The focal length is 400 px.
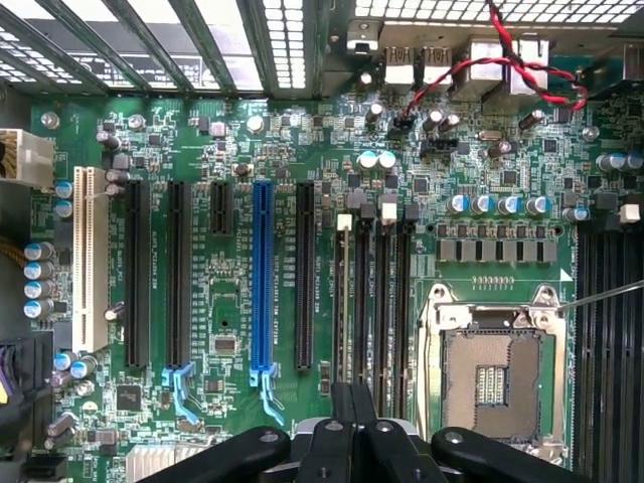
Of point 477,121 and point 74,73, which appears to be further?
point 477,121

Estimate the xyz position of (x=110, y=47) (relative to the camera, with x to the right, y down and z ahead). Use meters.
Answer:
(-0.081, -0.076, 0.151)

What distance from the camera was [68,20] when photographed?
13.1 centimetres

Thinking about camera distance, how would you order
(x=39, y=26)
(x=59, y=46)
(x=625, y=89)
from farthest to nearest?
(x=625, y=89), (x=59, y=46), (x=39, y=26)

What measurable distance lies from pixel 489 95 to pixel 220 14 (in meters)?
0.13

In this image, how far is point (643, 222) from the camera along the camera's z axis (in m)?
0.19

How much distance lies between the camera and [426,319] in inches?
7.87

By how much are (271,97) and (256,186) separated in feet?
0.15

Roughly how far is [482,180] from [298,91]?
0.337ft

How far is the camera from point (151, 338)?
0.647 ft

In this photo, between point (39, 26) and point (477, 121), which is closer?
point (39, 26)

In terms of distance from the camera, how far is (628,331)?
0.20m

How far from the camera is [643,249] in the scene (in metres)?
0.20

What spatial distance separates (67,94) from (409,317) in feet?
0.67

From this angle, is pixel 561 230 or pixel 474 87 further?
pixel 561 230

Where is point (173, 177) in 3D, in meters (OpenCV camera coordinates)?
(-0.074, -0.034, 0.197)

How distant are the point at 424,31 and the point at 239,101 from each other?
0.301ft

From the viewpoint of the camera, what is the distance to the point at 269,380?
186 mm

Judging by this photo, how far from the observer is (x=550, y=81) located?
197 millimetres

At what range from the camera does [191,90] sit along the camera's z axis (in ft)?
0.63

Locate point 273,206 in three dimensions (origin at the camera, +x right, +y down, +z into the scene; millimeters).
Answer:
(-23, -19, 194)

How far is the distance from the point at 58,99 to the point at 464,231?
0.21m

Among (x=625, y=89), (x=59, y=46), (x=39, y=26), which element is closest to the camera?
(x=39, y=26)
